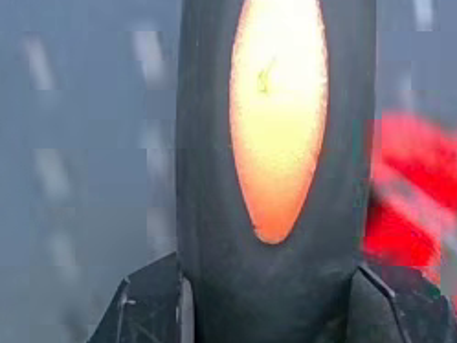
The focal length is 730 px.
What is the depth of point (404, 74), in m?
0.179
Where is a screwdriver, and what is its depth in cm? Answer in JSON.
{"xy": [274, 217], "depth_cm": 8.4}
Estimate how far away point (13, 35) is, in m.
0.138
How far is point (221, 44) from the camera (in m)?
0.083
